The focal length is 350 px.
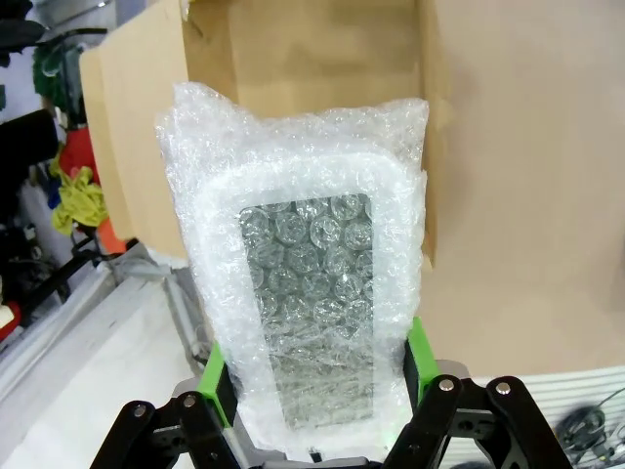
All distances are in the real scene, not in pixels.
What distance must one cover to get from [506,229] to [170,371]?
1.705m

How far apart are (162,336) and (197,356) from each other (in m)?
0.301

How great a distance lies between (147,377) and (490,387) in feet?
5.488

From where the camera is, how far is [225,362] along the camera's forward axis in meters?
0.123

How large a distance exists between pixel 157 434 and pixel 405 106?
0.133m

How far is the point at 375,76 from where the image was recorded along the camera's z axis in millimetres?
299

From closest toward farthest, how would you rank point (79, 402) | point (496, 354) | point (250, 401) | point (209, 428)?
point (209, 428)
point (250, 401)
point (496, 354)
point (79, 402)

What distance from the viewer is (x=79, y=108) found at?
1.076m

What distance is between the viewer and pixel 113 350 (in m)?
1.244

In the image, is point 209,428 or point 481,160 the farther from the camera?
point 481,160

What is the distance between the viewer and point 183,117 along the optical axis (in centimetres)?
9.9

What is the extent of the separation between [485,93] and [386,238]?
26.1cm

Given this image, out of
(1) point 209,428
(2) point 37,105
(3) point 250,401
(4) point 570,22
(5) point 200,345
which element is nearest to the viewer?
(1) point 209,428

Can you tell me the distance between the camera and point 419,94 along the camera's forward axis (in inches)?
11.76

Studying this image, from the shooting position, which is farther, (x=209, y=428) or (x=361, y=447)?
(x=361, y=447)

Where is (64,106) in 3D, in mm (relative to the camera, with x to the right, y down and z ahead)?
(-978, -521, 1080)

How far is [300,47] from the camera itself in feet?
0.983

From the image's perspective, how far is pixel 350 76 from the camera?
0.304 meters

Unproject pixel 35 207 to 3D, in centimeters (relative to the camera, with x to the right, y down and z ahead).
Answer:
(-166.1, -19.3, 164.9)

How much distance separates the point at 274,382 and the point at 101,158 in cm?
36.4

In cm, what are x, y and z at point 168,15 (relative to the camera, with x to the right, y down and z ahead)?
(-11.9, -18.3, 23.1)

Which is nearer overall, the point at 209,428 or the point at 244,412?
the point at 209,428

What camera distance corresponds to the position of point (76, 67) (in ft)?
3.344
